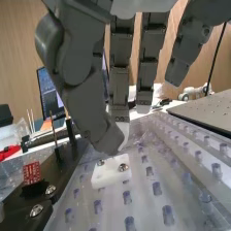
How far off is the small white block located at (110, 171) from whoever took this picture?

approximately 14.1 cm

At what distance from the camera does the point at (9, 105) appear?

approximately 279.8 cm

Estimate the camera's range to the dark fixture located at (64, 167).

approximately 18.8 cm

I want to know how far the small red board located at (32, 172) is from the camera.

approximately 15.5 cm

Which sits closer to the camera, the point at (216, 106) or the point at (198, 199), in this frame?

the point at (198, 199)

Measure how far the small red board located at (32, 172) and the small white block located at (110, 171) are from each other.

approximately 8.8 cm

